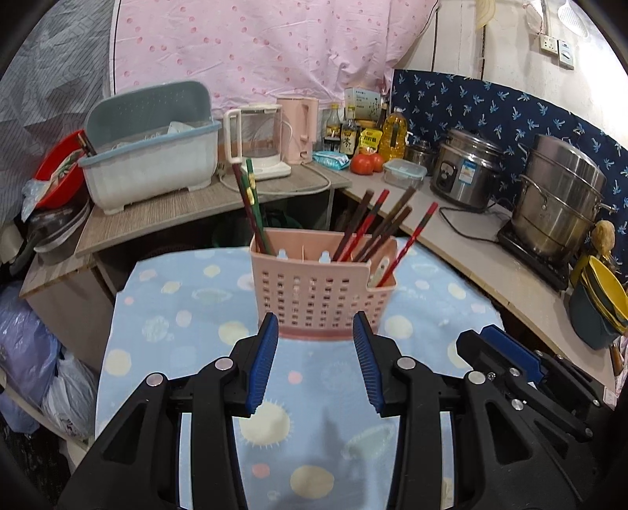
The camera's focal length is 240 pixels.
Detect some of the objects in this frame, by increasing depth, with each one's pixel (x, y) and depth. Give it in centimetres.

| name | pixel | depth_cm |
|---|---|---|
| chopstick | [409, 192] | 23.6 |
| chopstick | [392, 228] | 25.2 |
| chopstick | [236, 170] | 26.6 |
| pink plastic basket | [310, 299] | 29.9 |
| chopstick | [370, 217] | 30.4 |
| white dish rack box | [148, 142] | 42.5 |
| silver rice cooker | [467, 170] | 64.9 |
| pink electric kettle | [301, 113] | 70.3 |
| clear plastic container | [400, 173] | 76.4 |
| red tomato | [360, 164] | 84.8 |
| red tomato | [378, 161] | 88.6 |
| yellow cooking oil bottle | [392, 144] | 88.8 |

